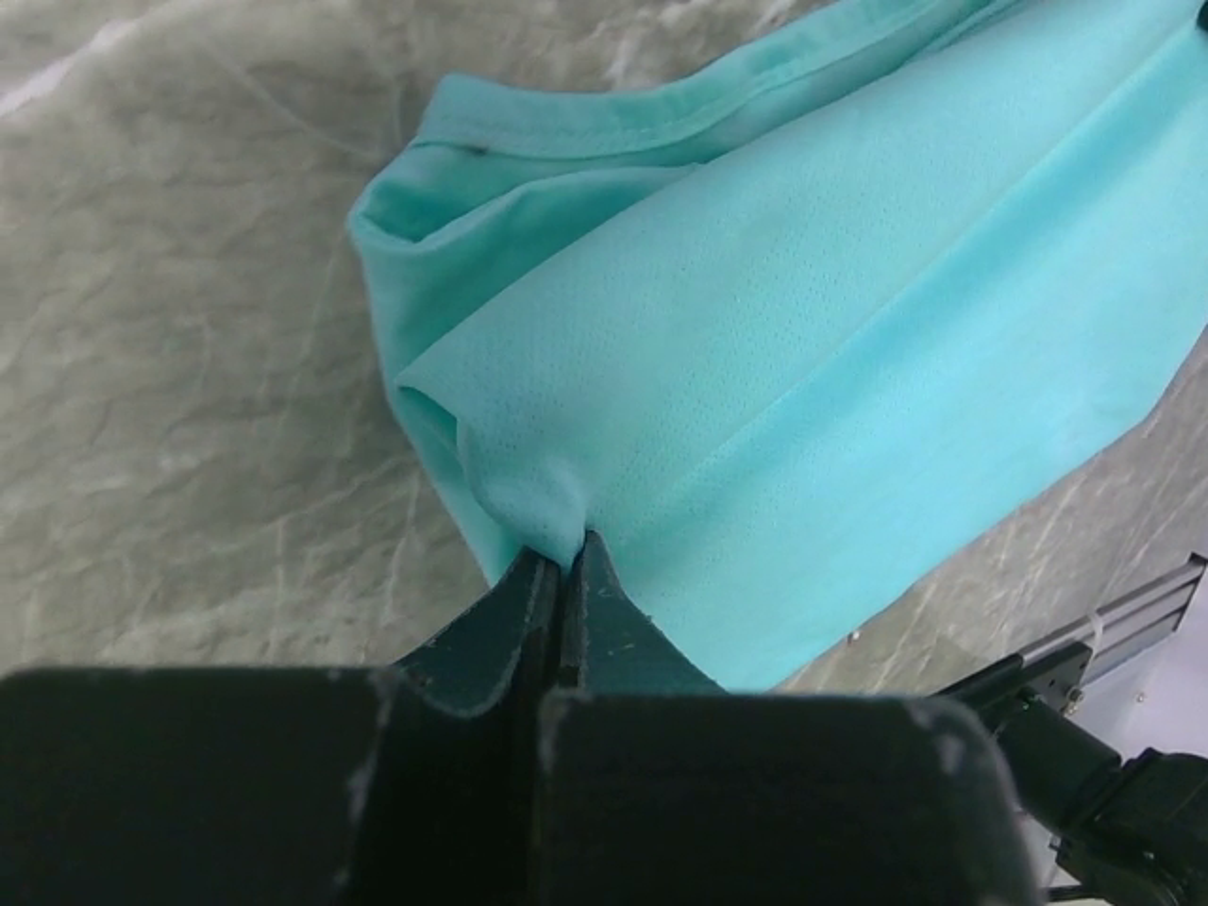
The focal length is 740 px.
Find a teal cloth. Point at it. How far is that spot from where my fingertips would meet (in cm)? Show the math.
Where the fingertips would meet: at (571, 545), depth ≈ 14.9 cm
Teal cloth: at (769, 319), depth ≈ 15.1 cm
Forward = object depth - fingertip depth = 15.1 - 14.9 = 0.2 cm
Right of the fingertips ≈ 4.0 cm
Down from the fingertips ≈ -4.6 cm
Straight-line distance = √(forward² + right² + down²) = √(0.2² + 4.0² + (-4.6)²) = 6.1 cm
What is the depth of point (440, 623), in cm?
21.2
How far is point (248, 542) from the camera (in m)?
0.173
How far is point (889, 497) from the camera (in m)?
0.212
